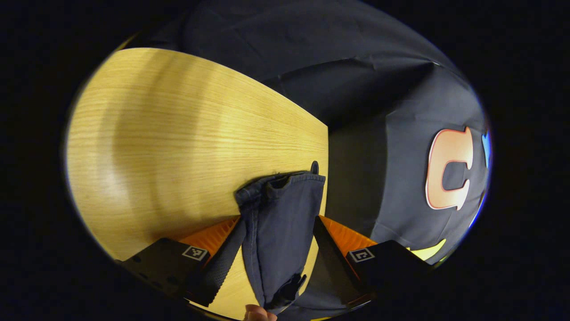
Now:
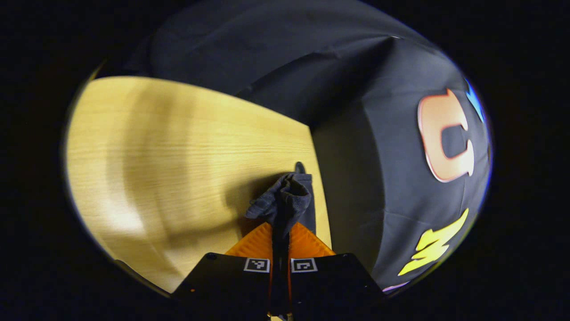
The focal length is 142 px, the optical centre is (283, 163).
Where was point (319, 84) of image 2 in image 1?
[348, 90]
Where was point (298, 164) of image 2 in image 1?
[314, 163]
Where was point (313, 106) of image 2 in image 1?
[337, 109]
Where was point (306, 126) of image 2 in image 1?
[326, 126]
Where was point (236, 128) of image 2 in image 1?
[270, 125]
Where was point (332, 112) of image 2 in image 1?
[354, 120]
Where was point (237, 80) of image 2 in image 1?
[268, 68]
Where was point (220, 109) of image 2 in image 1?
[259, 103]
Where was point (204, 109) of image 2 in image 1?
[244, 103]
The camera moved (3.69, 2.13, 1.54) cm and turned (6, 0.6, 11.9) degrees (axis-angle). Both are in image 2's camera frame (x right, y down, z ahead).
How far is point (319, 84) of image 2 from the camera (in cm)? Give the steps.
In image 1: (348, 90)
Lens distortion: too large to triangulate
Estimated depth ~ 37.9 cm
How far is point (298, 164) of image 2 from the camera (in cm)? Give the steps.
In image 1: (314, 163)
Lens distortion: small
Corrected for the turn = (314, 163) rotated by (-6, -0.6, -11.9) degrees = (313, 172)
Disparity in x = 313 - 298 = 15 px
Pixels from centre = 313 - 283 = 30 px
Depth = (focal length * move right - pixels from centre * move ahead) / disparity = (142 * 3.69 - 30 * 1.54) / 15 = (523.98 - 46.2) / 15 = 477.78 / 15 = 31.9 cm
